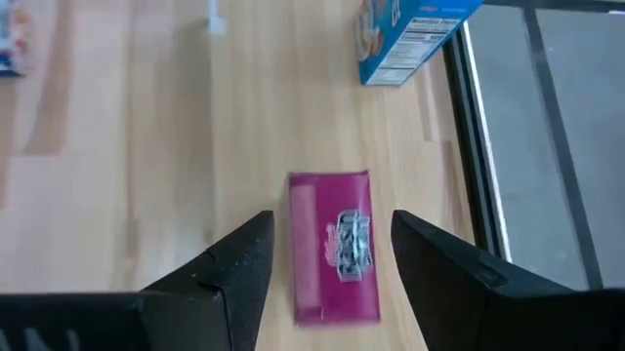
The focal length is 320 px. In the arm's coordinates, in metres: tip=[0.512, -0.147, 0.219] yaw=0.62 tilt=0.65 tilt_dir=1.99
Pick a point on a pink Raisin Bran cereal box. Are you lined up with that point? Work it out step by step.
Pink Raisin Bran cereal box: at (330, 198)
Spot straight below the gripper: (318, 238)
Gap right in the image ~ 0.005 m
Gap up in the image ~ 0.020 m
Image right, in the arm's axes = (cos(yaw), sin(yaw)) = (cos(0.62), sin(0.62)) = (0.814, 0.581)
Image up, in the arm's axes = (-sin(yaw), cos(yaw)) = (-0.581, 0.814)
Move = gap right * image right + gap up * image up = 0.005 * (0.814, 0.581) + 0.020 * (-0.581, 0.814) = (-0.008, 0.019) m
Target = tip + move = (0.512, -0.147) + (-0.008, 0.019) = (0.504, -0.128) m
Length of the move = sqrt((-0.008)**2 + 0.019**2) = 0.021 m
Lined up (within 0.02 m)? 0.021 >= 0.02, so no
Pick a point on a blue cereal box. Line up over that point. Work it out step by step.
Blue cereal box: at (404, 27)
Spot straight below the gripper: (318, 238)
Gap right in the image ~ 0.065 m
Gap up in the image ~ 0.146 m
Image right, in the arm's axes = (cos(yaw), sin(yaw)) = (cos(0.62), sin(0.62)) = (0.814, 0.581)
Image up, in the arm's axes = (-sin(yaw), cos(yaw)) = (-0.581, 0.814)
Move = gap right * image right + gap up * image up = 0.065 * (0.814, 0.581) + 0.146 * (-0.581, 0.814) = (-0.032, 0.157) m
Target = tip + move = (0.512, -0.147) + (-0.032, 0.157) = (0.480, 0.010) m
Length of the move = sqrt((-0.032)**2 + 0.157**2) = 0.160 m
Lined up to begin with (within 0.02 m)? 0.160 >= 0.02, so no
